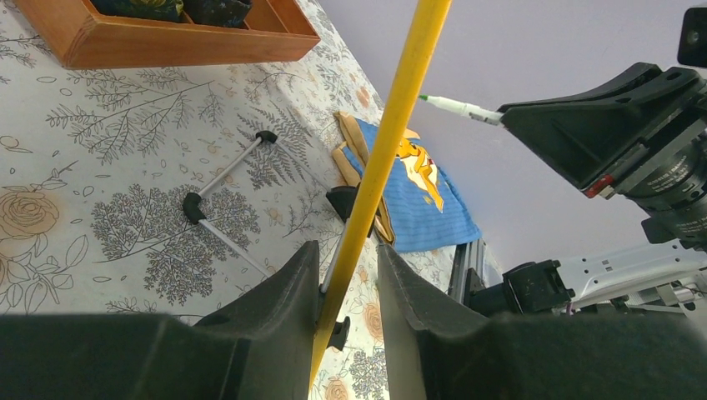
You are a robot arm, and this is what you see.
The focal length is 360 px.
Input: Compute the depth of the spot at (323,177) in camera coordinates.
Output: 44.3 centimetres
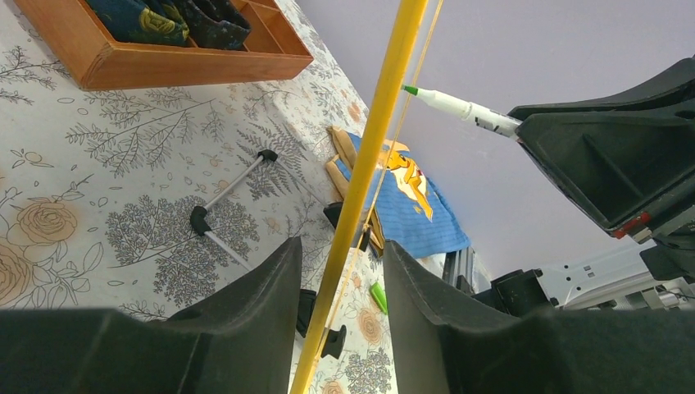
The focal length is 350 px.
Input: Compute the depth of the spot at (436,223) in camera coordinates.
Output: 76.1 centimetres
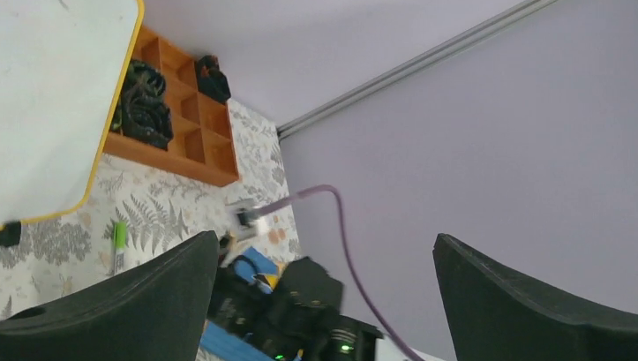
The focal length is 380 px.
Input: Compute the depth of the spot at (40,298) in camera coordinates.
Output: 43.4 centimetres
